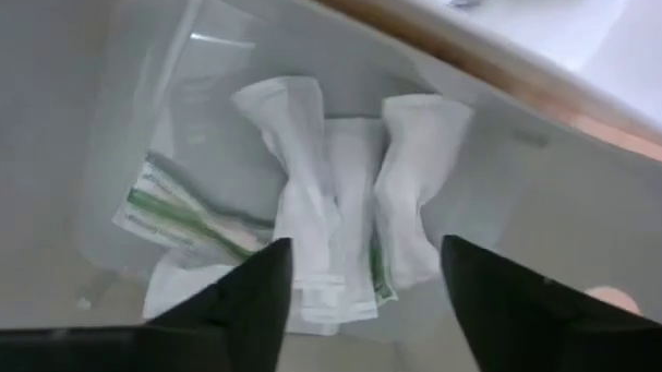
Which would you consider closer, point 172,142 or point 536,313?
point 536,313

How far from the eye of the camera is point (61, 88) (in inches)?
4.86

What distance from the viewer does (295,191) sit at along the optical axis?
13.5 centimetres

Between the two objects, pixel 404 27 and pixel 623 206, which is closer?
pixel 404 27

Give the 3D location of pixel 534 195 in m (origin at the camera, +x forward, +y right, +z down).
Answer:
(0.156, 0.091, 0.004)

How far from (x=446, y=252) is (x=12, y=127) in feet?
0.51

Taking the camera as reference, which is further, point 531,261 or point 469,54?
point 531,261

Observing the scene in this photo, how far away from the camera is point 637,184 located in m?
0.16

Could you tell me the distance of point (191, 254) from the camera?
0.487 ft

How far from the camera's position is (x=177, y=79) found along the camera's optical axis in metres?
0.13

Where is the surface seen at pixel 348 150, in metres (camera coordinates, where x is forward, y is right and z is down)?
(0.136, 0.007, -0.014)

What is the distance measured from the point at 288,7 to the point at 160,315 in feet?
0.34

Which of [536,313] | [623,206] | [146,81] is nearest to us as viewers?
[536,313]

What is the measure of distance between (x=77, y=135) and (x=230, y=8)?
0.07m

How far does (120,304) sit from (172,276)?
38mm

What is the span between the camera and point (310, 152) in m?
0.13

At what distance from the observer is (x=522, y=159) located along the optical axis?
0.15 metres

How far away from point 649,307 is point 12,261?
31.4 centimetres

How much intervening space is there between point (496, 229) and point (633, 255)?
0.08 metres

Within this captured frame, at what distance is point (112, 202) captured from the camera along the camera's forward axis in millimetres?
141

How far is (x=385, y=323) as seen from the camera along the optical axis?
0.585ft

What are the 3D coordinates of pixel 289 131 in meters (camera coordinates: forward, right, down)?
(0.128, -0.015, -0.020)

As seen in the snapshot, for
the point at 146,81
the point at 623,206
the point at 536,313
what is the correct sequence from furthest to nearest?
the point at 623,206, the point at 146,81, the point at 536,313
